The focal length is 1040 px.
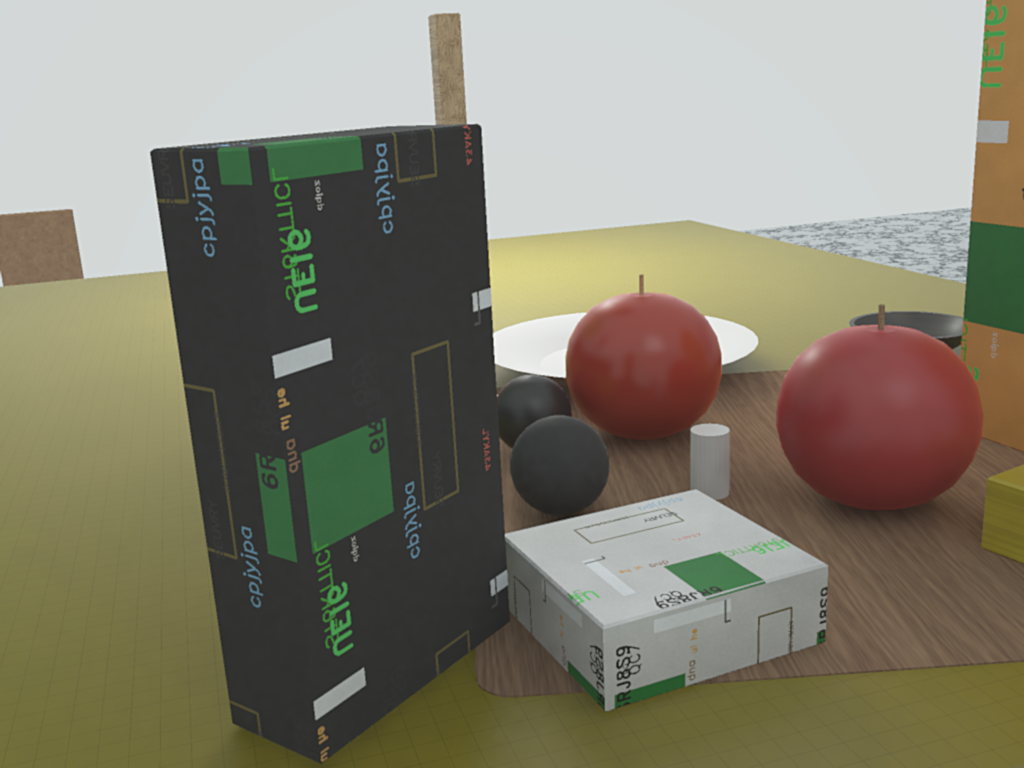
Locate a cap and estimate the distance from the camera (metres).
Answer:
(710, 460), 0.451 metres

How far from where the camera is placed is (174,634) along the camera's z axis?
0.368m

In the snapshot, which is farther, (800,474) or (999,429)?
(999,429)

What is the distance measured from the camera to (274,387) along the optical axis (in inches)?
10.24

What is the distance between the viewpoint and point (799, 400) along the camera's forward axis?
421mm

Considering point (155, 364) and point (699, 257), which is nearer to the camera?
point (155, 364)

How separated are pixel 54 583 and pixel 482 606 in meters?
0.183

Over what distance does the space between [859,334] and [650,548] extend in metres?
0.143

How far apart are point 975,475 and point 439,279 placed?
0.951 ft

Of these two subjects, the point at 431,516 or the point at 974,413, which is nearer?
the point at 431,516

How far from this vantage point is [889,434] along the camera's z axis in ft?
1.306

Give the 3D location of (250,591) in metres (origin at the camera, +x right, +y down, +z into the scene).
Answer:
(-0.072, 0.057, 0.288)

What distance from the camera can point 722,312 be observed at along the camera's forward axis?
81.3 cm

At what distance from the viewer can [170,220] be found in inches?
10.50

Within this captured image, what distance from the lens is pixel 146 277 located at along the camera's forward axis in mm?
1114

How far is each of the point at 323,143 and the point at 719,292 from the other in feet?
2.175

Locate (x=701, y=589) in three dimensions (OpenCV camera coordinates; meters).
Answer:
(0.058, 0.063, 0.318)

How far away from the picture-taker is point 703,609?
0.314 meters
